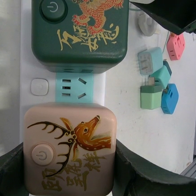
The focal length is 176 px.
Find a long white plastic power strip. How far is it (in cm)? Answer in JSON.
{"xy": [25, 67], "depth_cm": 14.7}
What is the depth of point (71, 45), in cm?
9.6
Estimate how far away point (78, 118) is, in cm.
9.8
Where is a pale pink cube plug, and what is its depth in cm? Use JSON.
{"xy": [70, 151], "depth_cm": 9.9}
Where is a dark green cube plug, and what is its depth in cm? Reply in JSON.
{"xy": [81, 40], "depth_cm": 9.6}
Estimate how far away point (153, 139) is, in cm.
39.4
